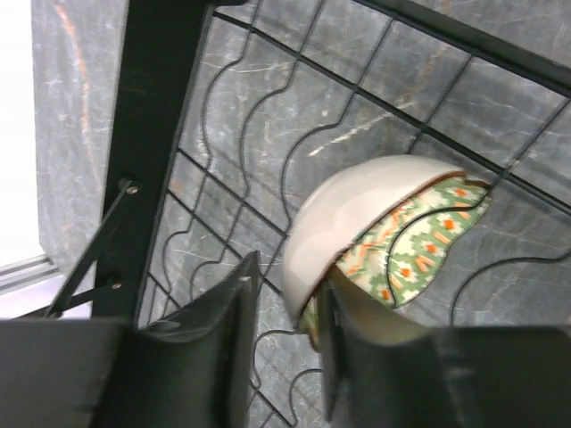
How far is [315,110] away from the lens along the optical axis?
199 millimetres

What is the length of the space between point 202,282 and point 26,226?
38.9 centimetres

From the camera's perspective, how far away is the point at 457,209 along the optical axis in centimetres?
14.6

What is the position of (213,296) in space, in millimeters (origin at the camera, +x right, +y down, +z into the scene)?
(-21, 22, 95)

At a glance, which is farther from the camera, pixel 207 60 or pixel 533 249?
pixel 207 60

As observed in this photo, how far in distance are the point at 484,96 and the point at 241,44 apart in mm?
144

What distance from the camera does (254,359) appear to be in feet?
0.926

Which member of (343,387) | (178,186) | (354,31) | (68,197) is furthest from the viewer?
(68,197)

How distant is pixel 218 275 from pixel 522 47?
0.240 m

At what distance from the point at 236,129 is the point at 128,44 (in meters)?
0.082

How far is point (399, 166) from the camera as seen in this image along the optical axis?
11.8 cm

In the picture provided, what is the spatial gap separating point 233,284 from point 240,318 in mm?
19

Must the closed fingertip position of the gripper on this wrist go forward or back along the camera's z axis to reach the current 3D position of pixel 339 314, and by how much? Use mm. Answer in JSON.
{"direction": "back", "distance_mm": 66}

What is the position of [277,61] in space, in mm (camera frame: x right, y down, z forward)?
(-7, -90, 205)

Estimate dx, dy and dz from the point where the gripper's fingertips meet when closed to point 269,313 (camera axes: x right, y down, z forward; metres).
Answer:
(-0.014, 0.054, 0.111)

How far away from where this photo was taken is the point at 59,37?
34.1cm

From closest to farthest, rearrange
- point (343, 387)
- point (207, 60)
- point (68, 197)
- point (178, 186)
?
point (343, 387) → point (207, 60) → point (178, 186) → point (68, 197)

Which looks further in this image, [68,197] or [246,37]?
[68,197]

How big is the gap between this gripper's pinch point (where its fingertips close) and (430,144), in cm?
8.8

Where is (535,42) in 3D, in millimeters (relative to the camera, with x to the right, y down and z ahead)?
(96, -68, 136)

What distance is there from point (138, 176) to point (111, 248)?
0.061 meters

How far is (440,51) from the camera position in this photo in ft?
0.510

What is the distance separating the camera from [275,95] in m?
0.212

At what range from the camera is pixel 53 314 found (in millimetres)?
238

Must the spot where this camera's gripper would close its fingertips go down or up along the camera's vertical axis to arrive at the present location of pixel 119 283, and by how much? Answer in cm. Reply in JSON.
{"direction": "down", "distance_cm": 3.7}

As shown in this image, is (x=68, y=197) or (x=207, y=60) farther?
(x=68, y=197)

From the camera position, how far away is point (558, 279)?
0.487ft
